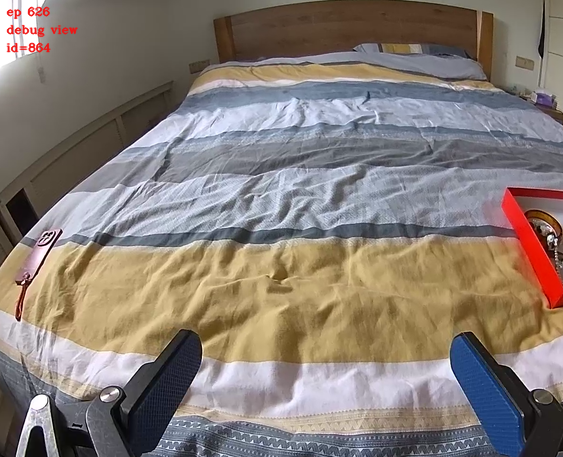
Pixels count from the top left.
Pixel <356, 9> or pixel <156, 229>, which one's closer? Pixel <156, 229>.
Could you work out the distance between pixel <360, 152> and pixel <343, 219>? 0.232 metres.
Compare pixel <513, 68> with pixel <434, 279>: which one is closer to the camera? Pixel <434, 279>.
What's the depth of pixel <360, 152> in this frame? 0.566 metres.
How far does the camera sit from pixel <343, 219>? 0.398 metres.
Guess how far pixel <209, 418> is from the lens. 0.208 metres.
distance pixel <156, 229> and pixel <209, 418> 0.323 metres.
